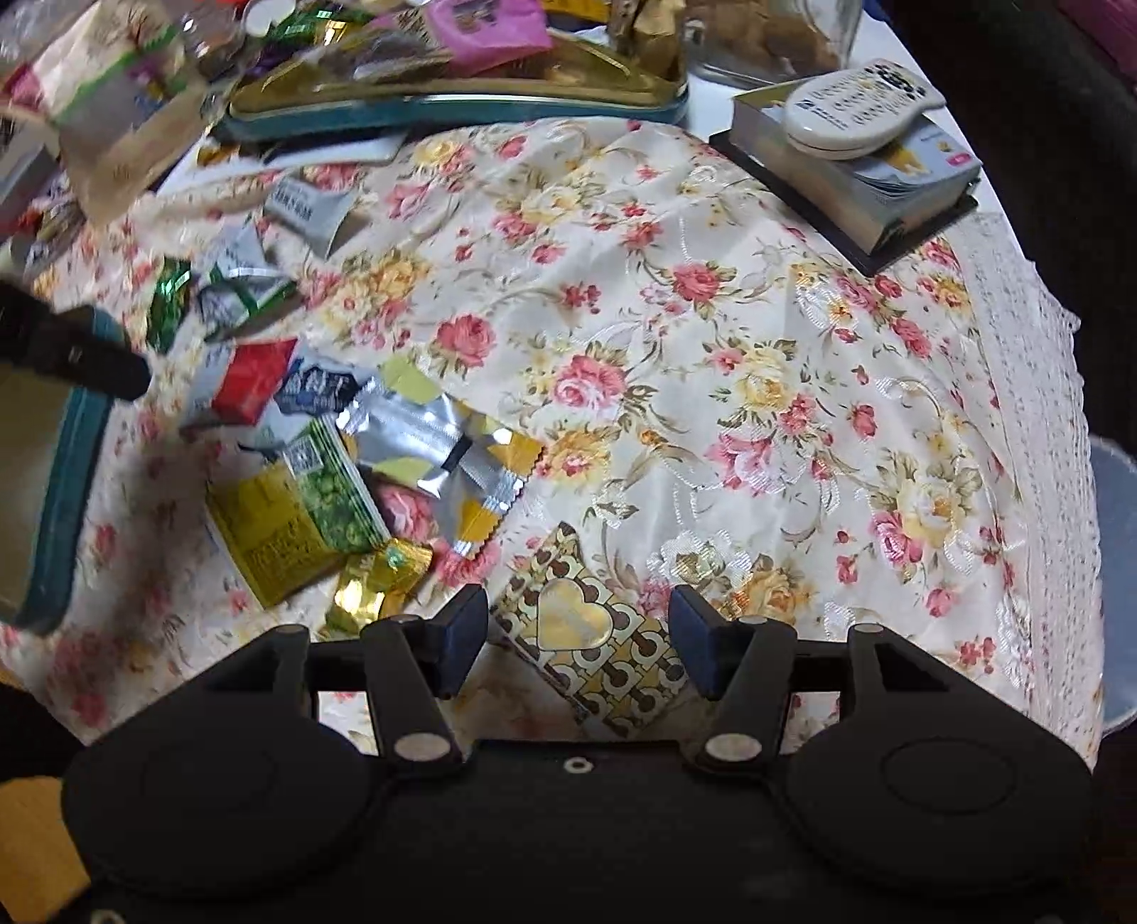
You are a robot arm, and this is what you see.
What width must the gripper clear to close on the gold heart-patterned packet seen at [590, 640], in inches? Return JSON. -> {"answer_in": 1.5}
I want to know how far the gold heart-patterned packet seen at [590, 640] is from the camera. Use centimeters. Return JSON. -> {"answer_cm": 17.6}
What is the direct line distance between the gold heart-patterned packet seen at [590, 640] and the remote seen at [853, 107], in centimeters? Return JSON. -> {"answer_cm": 27.2}
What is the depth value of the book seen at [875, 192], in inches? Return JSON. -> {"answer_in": 8.0}
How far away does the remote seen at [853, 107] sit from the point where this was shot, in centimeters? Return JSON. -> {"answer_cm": 19.2}
